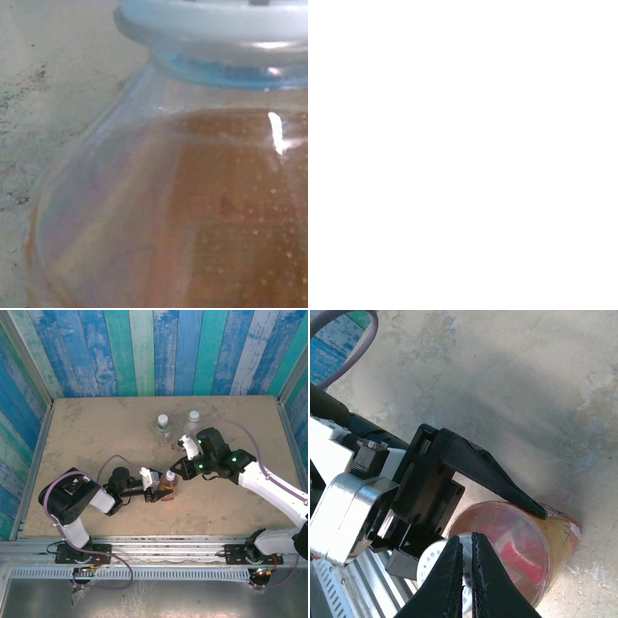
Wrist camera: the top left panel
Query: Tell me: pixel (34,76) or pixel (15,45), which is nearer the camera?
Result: Pixel (34,76).
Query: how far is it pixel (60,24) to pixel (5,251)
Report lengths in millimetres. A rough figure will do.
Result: About 388 mm.
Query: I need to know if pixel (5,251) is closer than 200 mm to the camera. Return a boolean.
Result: False
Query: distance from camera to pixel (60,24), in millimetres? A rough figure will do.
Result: About 594 mm.
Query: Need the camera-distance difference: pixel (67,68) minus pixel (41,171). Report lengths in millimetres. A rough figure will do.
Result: About 142 mm.
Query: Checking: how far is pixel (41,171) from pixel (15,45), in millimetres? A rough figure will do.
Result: About 266 mm.
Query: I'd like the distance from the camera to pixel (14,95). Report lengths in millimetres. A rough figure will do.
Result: About 440 mm.
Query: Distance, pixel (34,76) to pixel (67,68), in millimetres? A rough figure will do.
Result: About 32 mm.
